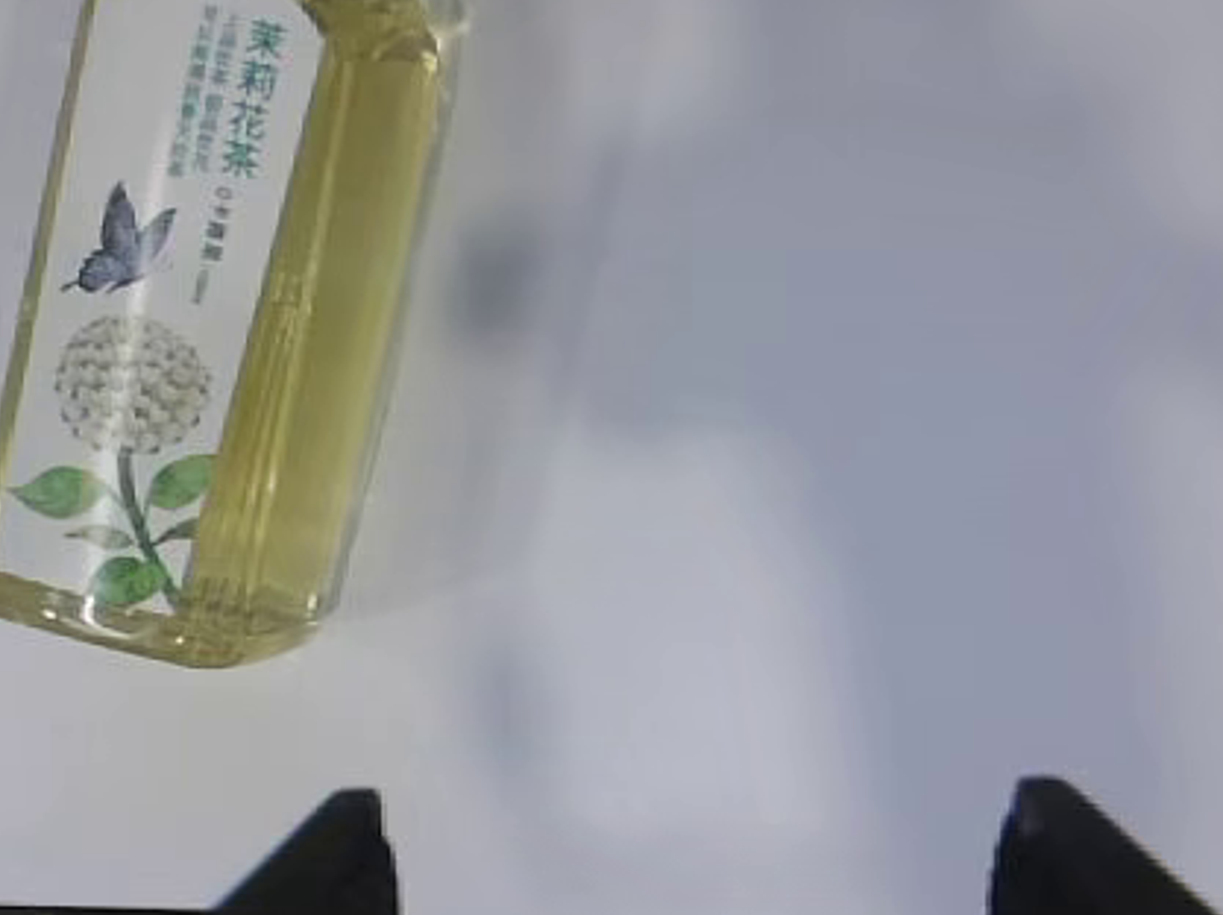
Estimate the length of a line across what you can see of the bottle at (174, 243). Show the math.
Real span ~ 7.1 cm
Opposite edges: (41, 217), (404, 290)
Span in pixels = sqrt((404 - 41)**2 + (290 - 217)**2) = 370 px
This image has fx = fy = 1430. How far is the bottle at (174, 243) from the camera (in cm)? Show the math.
Distance = focal length * real span / span in pixels = 1430 * 7.1 / 370 = 27.4 cm
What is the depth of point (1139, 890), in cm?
9.6
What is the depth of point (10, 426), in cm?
26.8
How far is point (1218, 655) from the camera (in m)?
0.310
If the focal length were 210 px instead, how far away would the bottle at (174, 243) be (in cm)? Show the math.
Distance = focal length * real span / span in pixels = 210 * 7.1 / 370 = 4.0 cm
